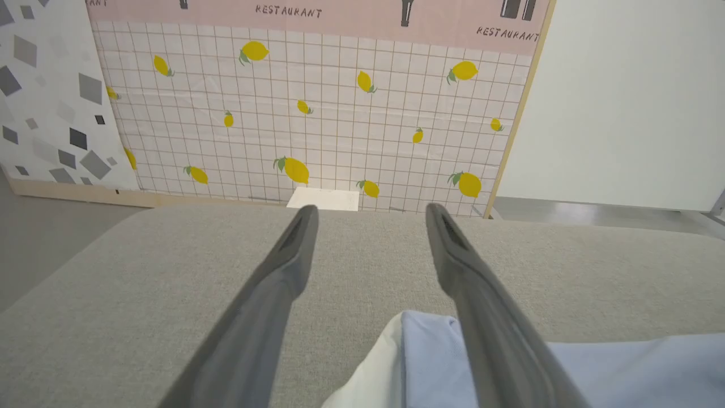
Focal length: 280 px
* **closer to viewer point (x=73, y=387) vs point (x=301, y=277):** point (x=301, y=277)
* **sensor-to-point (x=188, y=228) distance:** 0.375 m
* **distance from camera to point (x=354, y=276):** 0.303 m
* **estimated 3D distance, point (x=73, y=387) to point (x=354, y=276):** 0.242 m
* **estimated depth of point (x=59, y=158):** 0.923 m
